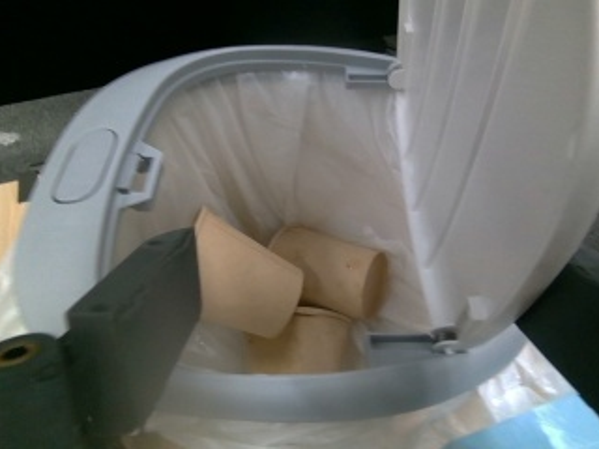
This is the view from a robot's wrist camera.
**Estimate the camera's range to the point at [70, 128].**
194 millimetres

**Tell me how far into the scene the point at [394, 365] sits, measured from the camera.**
131 millimetres

**Estimate the camera's range to the point at [364, 188].**
298 millimetres

